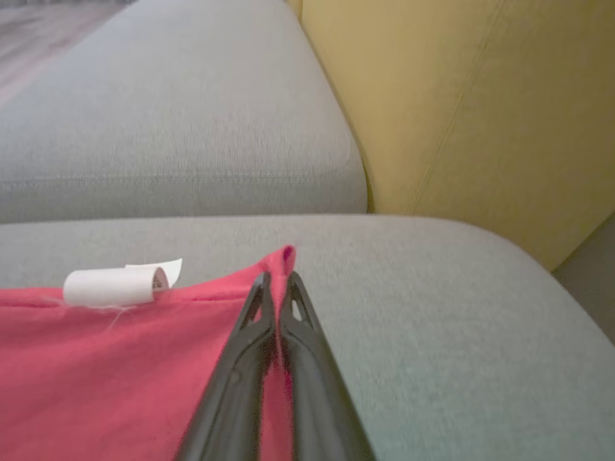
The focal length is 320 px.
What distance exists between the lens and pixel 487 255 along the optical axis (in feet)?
0.912

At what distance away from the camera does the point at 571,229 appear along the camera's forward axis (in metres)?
0.437

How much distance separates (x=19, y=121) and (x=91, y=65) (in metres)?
0.181

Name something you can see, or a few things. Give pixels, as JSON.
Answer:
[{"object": "curled white tag", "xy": [113, 285]}]

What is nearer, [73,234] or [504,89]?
[73,234]

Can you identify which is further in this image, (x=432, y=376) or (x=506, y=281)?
(x=506, y=281)

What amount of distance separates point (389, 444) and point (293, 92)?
0.476 m

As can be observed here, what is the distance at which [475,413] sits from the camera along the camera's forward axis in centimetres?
16.5

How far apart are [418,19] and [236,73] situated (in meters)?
0.277

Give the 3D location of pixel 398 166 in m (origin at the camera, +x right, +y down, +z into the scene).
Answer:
(0.109, -0.077, 0.403)

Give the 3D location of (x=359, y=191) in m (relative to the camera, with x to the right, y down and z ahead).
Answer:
(0.066, -0.050, 0.428)

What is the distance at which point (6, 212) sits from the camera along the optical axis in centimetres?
32.8

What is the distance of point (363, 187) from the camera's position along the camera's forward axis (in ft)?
1.433

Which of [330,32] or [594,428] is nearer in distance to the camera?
[594,428]

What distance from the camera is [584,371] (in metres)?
0.203

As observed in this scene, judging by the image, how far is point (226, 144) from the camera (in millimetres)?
380

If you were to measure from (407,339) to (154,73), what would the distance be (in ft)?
1.687

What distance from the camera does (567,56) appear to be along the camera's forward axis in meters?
0.282
